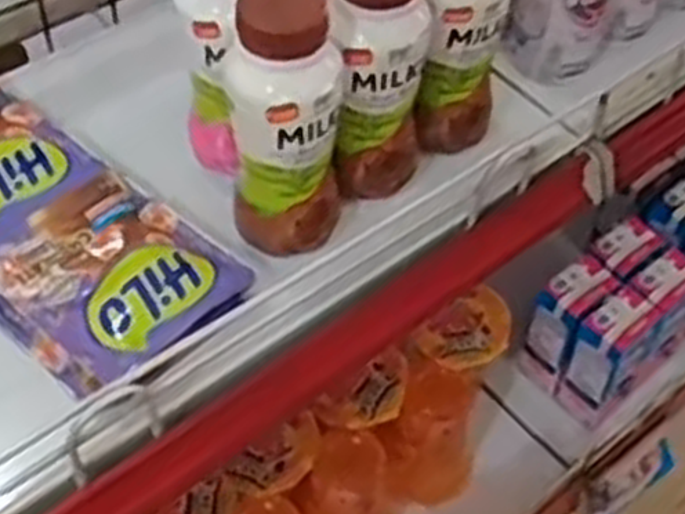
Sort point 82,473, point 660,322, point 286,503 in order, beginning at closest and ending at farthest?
point 82,473
point 286,503
point 660,322

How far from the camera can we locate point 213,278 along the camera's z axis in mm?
530

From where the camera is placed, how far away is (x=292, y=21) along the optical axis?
46.3 cm

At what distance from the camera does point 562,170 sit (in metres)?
0.627

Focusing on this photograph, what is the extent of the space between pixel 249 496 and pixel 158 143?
22.6 cm

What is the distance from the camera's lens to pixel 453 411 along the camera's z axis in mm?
743

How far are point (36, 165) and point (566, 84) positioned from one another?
0.301 m

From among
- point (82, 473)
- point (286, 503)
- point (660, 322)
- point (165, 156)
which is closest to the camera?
point (82, 473)

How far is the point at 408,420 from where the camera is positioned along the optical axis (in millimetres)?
758

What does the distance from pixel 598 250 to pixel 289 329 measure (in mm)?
342

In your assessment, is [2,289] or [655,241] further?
[655,241]

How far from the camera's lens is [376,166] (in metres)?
0.564

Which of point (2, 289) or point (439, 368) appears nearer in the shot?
point (2, 289)

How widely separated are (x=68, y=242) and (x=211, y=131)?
9.2cm

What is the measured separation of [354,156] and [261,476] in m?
0.238

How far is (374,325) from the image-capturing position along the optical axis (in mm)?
629

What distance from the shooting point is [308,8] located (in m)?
0.469

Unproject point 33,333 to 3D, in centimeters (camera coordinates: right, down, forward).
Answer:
(-14.1, 3.5, 51.9)

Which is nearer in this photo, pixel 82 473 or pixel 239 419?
pixel 82 473

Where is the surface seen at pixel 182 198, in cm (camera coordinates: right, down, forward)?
(-8.6, -3.2, 60.6)

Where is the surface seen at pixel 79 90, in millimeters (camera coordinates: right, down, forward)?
(-150, -95, 640)

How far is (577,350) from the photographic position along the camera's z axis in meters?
0.790

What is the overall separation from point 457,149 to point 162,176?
6.36 inches
